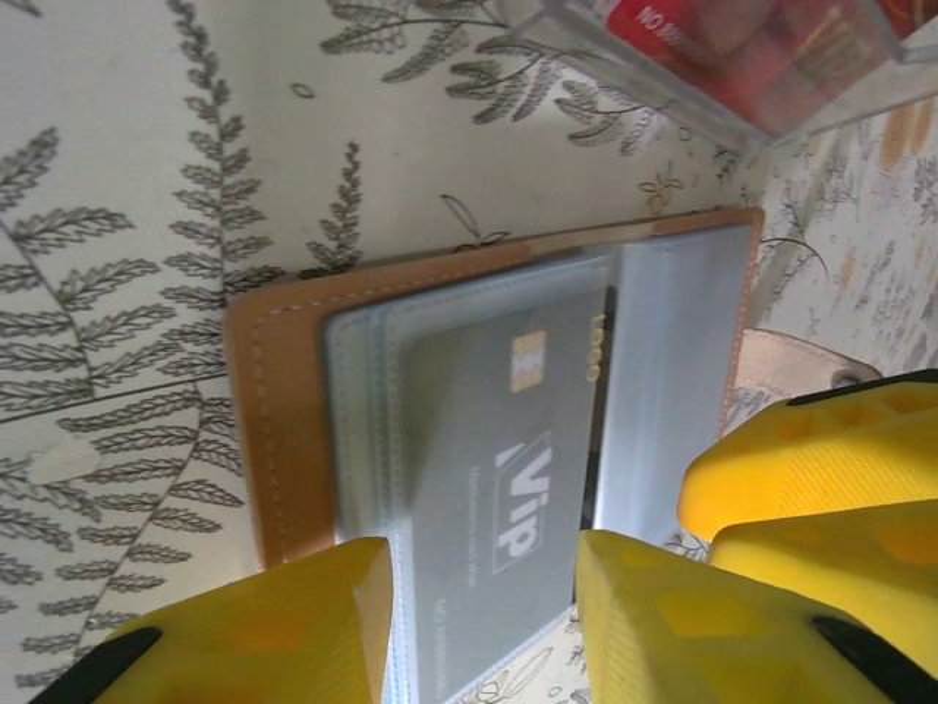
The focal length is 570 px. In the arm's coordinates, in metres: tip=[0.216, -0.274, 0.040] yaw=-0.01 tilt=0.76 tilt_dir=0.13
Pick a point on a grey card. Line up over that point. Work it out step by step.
Grey card: at (499, 440)
Where the gripper would land: (429, 523)
Offset right in the picture: about 0.016 m
Offset up in the picture: about 0.011 m
Picture right, in the arm's axes = (cos(yaw), sin(yaw)) = (cos(-0.01), sin(-0.01)) = (1.000, -0.010)
Picture up, in the arm's axes = (-sin(yaw), cos(yaw)) = (0.010, 1.000)
Move = offset right * picture right + offset up * picture up = 0.016 * (1.000, -0.010) + 0.011 * (0.010, 1.000) = (0.016, 0.011) m
Goal = tip + move = (0.216, -0.274) + (0.016, 0.011) = (0.232, -0.263) m
Distance to move = sqrt(0.016^2 + 0.011^2) = 0.019 m
Lined up already (within 0.02 m)? 0.019 < 0.02, so yes
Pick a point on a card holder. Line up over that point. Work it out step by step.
Card holder: at (279, 440)
Where the gripper would land: (429, 523)
Offset right in the picture: about -0.023 m
Offset up in the picture: about 0.024 m
Picture right, in the arm's axes = (cos(yaw), sin(yaw)) = (cos(-0.01), sin(-0.01)) = (1.000, -0.010)
Picture up, in the arm's axes = (-sin(yaw), cos(yaw)) = (0.010, 1.000)
Move = offset right * picture right + offset up * picture up = -0.023 * (1.000, -0.010) + 0.024 * (0.010, 1.000) = (-0.023, 0.024) m
Goal = tip + move = (0.216, -0.274) + (-0.023, 0.024) = (0.193, -0.250) m
Distance to move = sqrt((-0.023)^2 + 0.024^2) = 0.033 m
Lined up already (within 0.02 m)? 0.033 >= 0.02, so no
